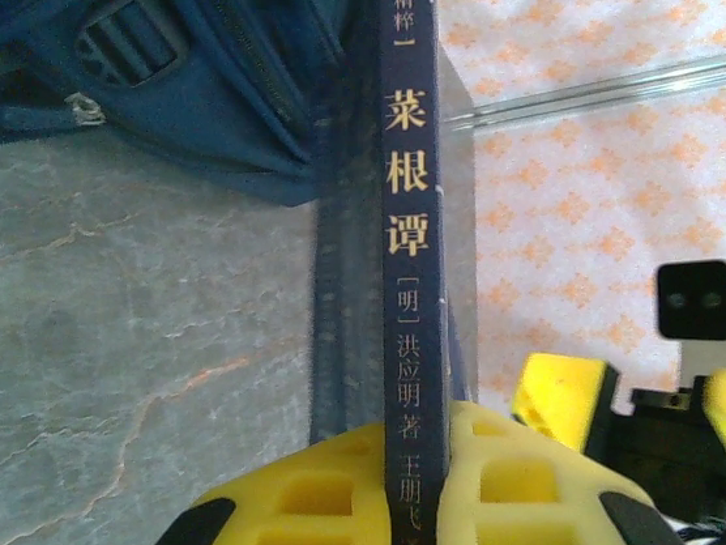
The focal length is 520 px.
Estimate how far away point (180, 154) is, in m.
0.256
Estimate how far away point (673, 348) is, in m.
0.735
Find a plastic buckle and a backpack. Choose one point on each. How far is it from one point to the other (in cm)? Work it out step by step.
Plastic buckle: pixel (132, 43), depth ~ 20.5 cm
Backpack: pixel (192, 41), depth ~ 21.9 cm
Gap in the image plane ~ 1.9 cm
Depth gap = 21.9 - 20.5 = 1.4 cm
Total distance = sqrt(gap in the image plane**2 + depth gap**2) = sqrt(1.9**2 + 1.4**2) = 2.4 cm
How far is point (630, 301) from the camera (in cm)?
77.8
